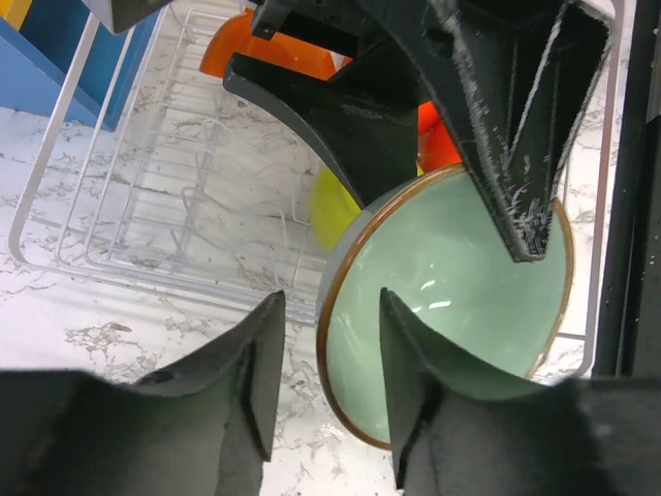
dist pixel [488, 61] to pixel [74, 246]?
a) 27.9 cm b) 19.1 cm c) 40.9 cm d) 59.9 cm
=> c)
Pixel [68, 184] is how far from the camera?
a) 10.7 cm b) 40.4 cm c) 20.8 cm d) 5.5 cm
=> b)
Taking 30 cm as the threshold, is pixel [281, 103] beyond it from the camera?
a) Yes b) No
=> b)
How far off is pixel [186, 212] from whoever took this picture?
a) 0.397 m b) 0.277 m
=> a)
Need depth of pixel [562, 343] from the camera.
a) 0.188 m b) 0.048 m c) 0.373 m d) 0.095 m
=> c)
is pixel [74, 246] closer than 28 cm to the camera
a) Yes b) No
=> b)
